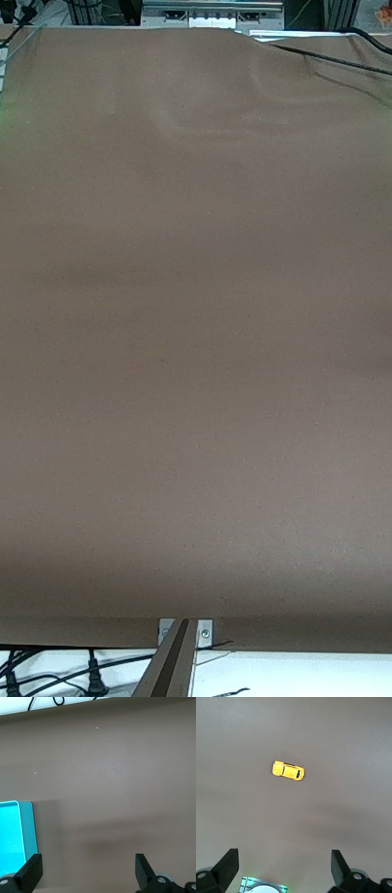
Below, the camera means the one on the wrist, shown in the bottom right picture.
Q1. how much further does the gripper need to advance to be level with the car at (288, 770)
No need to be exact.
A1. About 14 inches along the axis.

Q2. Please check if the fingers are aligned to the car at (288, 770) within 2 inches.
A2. no

